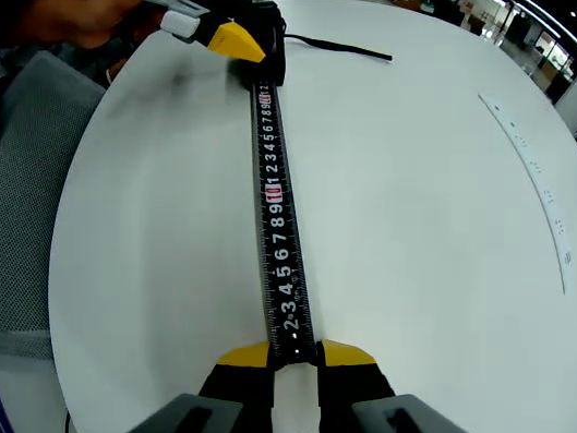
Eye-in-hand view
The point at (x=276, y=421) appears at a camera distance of 0.100 metres.
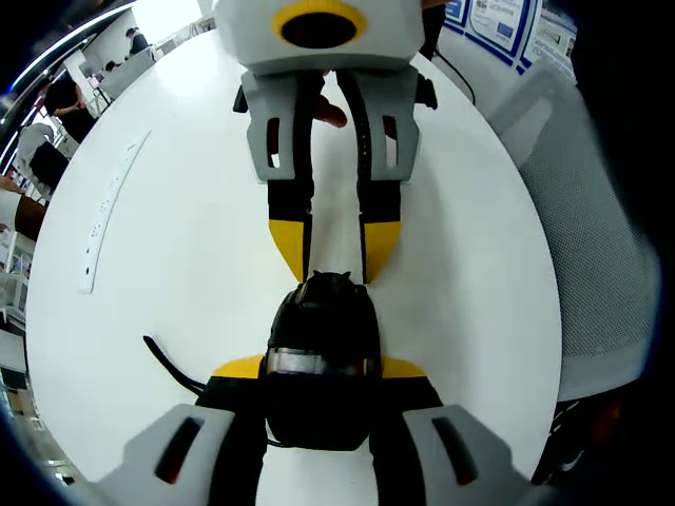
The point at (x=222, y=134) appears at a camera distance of 0.222 metres.
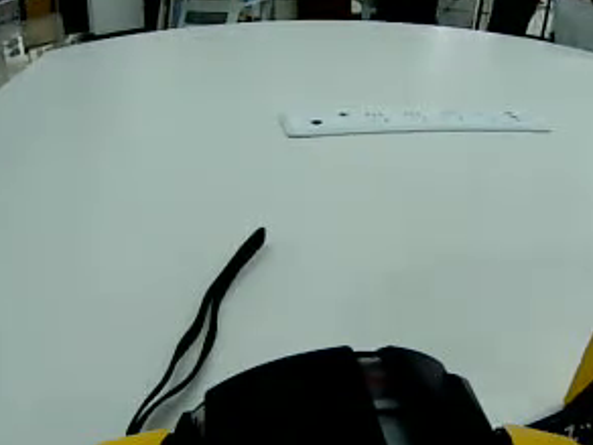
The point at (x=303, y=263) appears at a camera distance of 0.236 metres.
